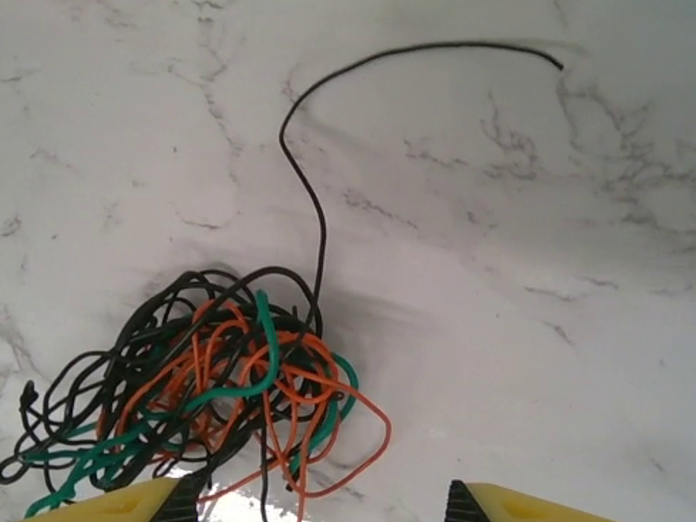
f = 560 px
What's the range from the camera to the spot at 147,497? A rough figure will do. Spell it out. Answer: Seventy-eight millimetres
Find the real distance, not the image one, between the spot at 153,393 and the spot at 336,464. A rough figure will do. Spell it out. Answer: Seventy-four millimetres
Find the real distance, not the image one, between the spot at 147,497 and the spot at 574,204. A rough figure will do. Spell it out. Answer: One hundred sixty-six millimetres
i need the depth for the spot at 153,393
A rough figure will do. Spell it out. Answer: One hundred ninety-seven millimetres
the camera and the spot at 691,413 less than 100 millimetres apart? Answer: No
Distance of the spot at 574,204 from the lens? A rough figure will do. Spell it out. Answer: One hundred ninety-five millimetres
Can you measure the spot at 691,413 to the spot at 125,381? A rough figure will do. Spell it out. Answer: One hundred ninety-four millimetres
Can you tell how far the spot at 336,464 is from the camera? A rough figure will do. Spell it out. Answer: Two hundred eleven millimetres
